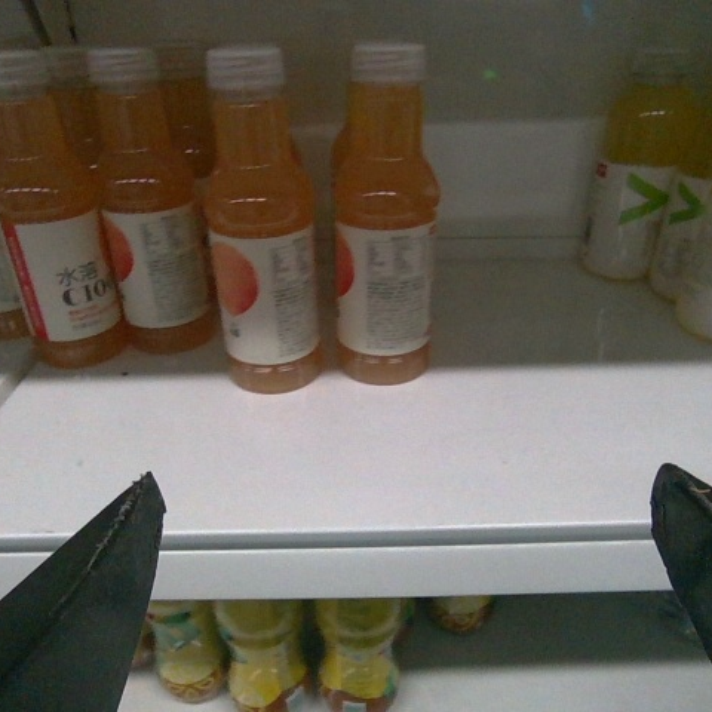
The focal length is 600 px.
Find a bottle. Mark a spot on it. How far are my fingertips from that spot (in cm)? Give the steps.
Where the fingertips would meet: pixel (404, 507), depth ≈ 10.0 cm
Bottle: pixel (387, 189), depth ≈ 33.8 cm
Forward = object depth - fingertip depth = 33.8 - 10.0 = 23.8 cm
Right of the fingertips ≈ 1.1 cm
Down from the fingertips ≈ -12.7 cm
Distance = sqrt(forward^2 + right^2 + down^2) = sqrt(23.8^2 + 1.1^2 + (-12.7)^2) = 27.0 cm
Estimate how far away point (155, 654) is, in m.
0.527
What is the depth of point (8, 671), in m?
0.061
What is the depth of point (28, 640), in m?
0.065
